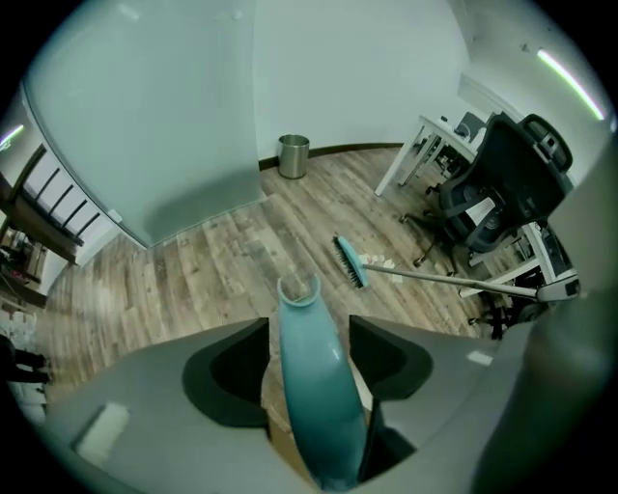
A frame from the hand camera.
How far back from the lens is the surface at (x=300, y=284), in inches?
Approximately 29 in
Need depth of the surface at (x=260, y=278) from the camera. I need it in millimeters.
Approximately 720 mm
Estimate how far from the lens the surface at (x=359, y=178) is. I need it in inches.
Approximately 50 in
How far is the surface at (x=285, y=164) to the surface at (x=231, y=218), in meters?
Approximately 0.58 m
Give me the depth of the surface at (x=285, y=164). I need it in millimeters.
Approximately 1023 mm
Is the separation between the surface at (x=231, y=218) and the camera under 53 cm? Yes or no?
No
